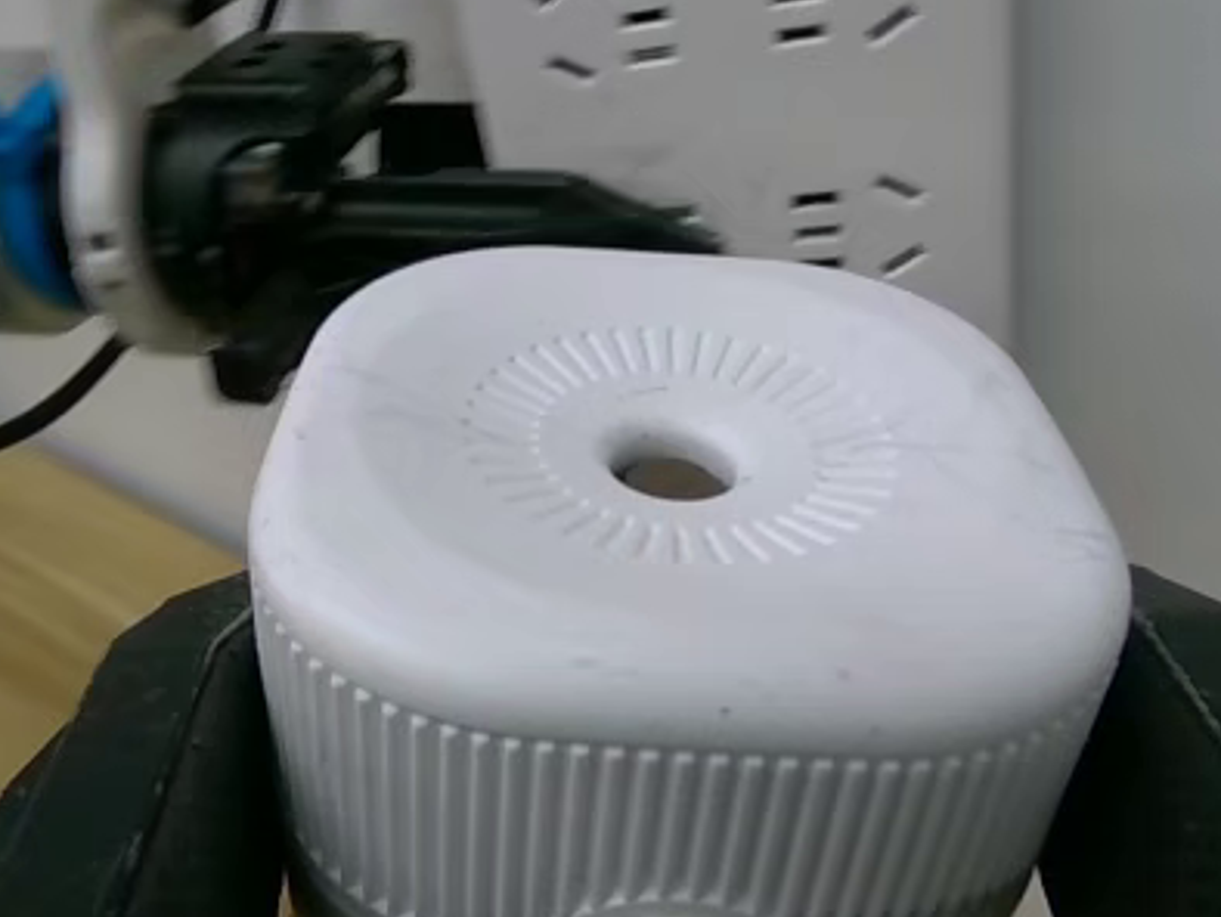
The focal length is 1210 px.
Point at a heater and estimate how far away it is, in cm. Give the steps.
Pixel: (677, 559)
Edges: (271, 728), (1092, 728)
Size in pixels = 1092 − 271 = 821 px
Physical size ≈ 5.0 cm
Distance from the camera = focal length × physical size ÷ size in pixels = 1210 × 5.0 ÷ 821 = 7.4 cm
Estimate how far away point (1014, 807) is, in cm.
7.0
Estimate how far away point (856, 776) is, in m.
0.064
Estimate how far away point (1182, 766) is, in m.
0.072
